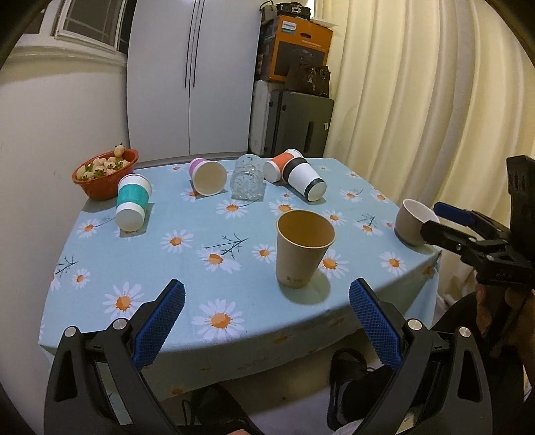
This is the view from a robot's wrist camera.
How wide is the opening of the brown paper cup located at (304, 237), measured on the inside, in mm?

Approx. 64 mm

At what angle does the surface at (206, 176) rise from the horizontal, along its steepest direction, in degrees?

Approx. 83 deg

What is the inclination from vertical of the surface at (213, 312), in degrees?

Approx. 90 deg

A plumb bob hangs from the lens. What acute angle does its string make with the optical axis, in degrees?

Approx. 54 deg

